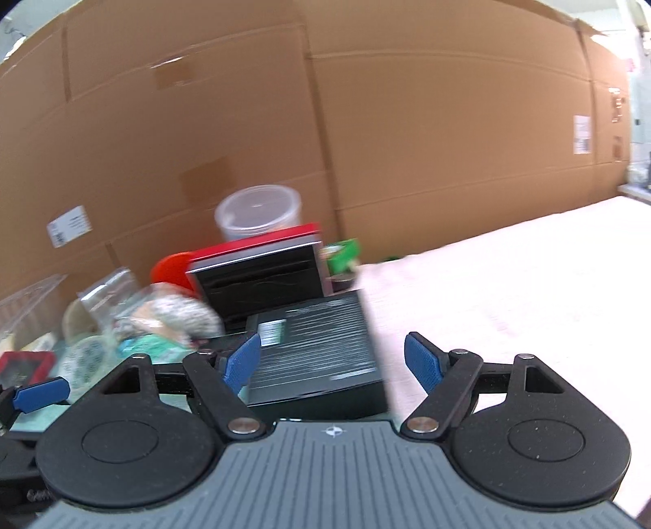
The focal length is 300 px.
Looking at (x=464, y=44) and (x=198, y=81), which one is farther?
(x=464, y=44)

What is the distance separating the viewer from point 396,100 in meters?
0.384

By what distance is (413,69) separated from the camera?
0.370 meters

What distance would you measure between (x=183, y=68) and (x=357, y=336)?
37.5 centimetres

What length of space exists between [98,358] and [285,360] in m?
0.267

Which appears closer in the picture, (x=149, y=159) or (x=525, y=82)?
(x=149, y=159)

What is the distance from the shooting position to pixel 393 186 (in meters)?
0.432

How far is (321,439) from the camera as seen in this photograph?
5.3 centimetres

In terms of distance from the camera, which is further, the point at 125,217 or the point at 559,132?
the point at 559,132

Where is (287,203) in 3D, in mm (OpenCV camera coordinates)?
(-52, -66, 331)

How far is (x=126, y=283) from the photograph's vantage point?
332 mm

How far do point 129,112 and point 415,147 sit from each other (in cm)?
40.5

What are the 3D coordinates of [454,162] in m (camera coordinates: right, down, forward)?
(0.190, -0.160, 0.439)

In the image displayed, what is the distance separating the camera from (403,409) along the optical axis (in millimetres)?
201

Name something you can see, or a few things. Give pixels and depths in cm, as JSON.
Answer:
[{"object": "black box", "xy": [317, 350], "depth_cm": 21.4}]

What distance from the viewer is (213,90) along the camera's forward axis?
319mm

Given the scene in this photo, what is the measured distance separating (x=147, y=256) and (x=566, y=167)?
81.7 centimetres

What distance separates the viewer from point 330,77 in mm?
354
